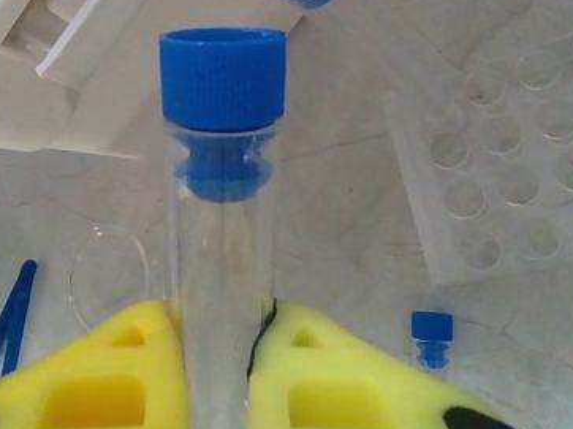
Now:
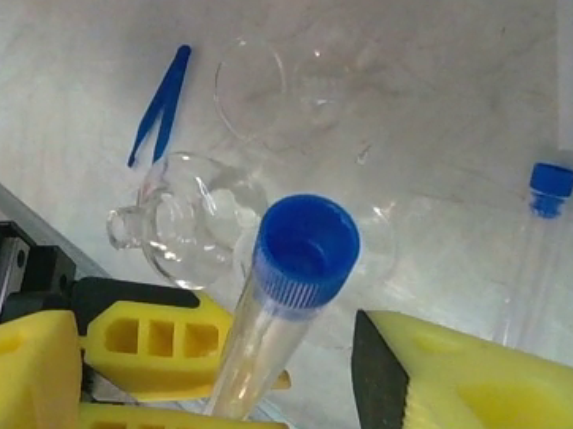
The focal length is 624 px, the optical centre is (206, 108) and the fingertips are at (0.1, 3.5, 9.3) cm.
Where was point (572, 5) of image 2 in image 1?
[406, 151]
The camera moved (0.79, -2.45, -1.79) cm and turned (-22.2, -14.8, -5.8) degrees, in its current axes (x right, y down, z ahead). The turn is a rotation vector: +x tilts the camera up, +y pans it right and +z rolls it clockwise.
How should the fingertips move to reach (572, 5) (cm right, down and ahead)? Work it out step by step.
In image 1: (406, 151)
Lens distortion: small
Without the rotation = (406, 151) rotated by (22.2, 14.8, 5.8) degrees = (628, -76)
Shift in y = -76 - 5 = -81 px
Pixels from centre = -76 - 108 = -184 px
Depth = (focal length * move down - pixels from centre * move ahead) / shift = (624 * (-2.45) - (-184) * (-1.79)) / (-81) = (-1528.8 - 329.36) / (-81) = -1858.16 / (-81) = 22.9 cm
Right of the camera = (x - centre x) * depth / focal length = (572 - 206) * 22.9 / 624 = 13.4 cm
Down from the camera = (y - centre y) * depth / focal length = (5 - 108) * 22.9 / 624 = -3.8 cm
From the fingertips = (right, down, depth) - fingertips = (13.4, -3.8, 22.9) - (0.1, 3.5, 9.3) = (13.3, -7.3, 13.6) cm
If I closed now, would that point be between the fingertips? no
